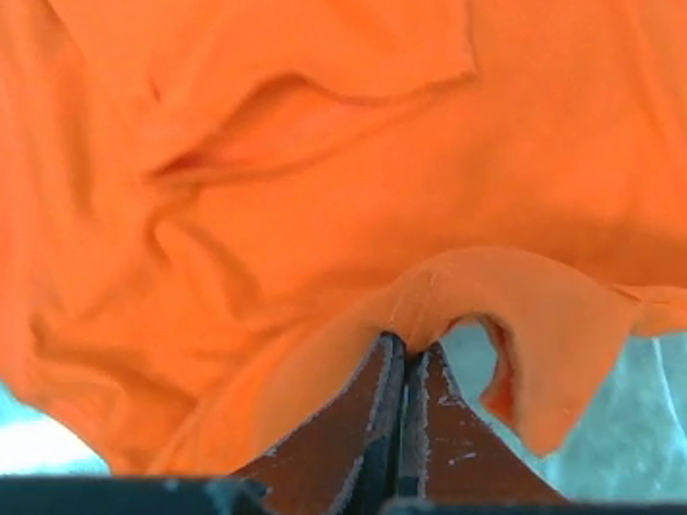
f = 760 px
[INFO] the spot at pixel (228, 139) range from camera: 30.8 cm.
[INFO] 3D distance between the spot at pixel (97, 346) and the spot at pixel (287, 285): 8.0 cm.
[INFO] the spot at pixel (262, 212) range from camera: 32.5 cm.
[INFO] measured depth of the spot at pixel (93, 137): 31.0 cm.
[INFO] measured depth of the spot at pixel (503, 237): 33.8 cm.
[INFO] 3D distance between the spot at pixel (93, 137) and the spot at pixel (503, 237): 17.6 cm.
